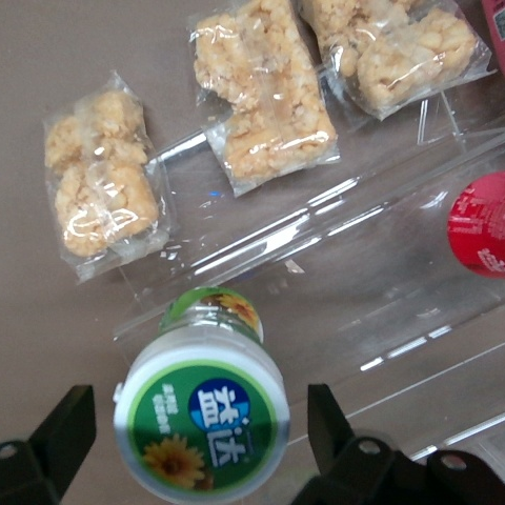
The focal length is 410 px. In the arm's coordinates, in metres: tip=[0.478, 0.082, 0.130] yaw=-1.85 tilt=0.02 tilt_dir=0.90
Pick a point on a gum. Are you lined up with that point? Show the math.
Gum: pixel (200, 418)
Spot straight below the gripper: (204, 392)
Offset right in the image ≈ 0.001 m
Offset up in the image ≈ 0.007 m (measured parallel to the ground, though from here the point appears below the landing spot)
Image right, in the arm's axes = (cos(yaw), sin(yaw)) = (cos(-1.85), sin(-1.85)) = (-0.276, -0.961)
Image up, in the arm's axes = (-sin(yaw), cos(yaw)) = (0.961, -0.276)
Move = offset right × image right + offset up × image up = 0.001 × (-0.276, -0.961) + 0.007 × (0.961, -0.276) = (0.006, -0.003) m
Target = tip + move = (0.478, 0.082) + (0.006, -0.003) = (0.484, 0.079) m
Length of the move = √(0.006² + (-0.003)²) = 0.007 m
Lined up (within 0.02 m)? 0.007 < 0.02, so yes
